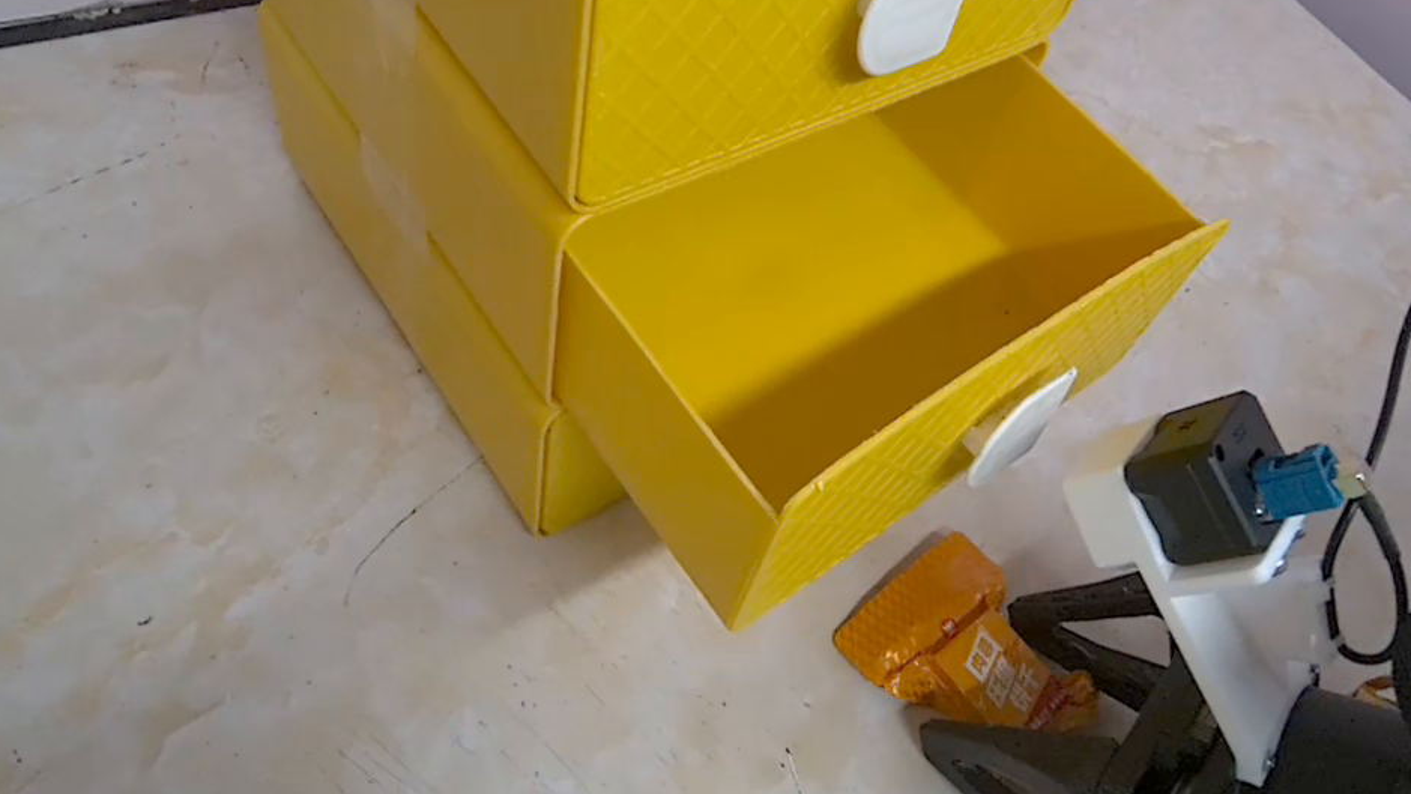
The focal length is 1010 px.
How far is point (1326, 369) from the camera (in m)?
0.513
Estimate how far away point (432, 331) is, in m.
0.358
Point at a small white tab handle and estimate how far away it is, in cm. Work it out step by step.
Position in the image: (1000, 439)
Opposite edges: (972, 461), (1075, 383)
Size in the image = sqrt((1075 - 972)^2 + (461 - 383)^2) = 129 px
True size: about 3.7 cm
Depth = focal length * true size / size in the image = 1010 * 3.7 / 129 = 29.0 cm
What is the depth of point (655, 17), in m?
0.205
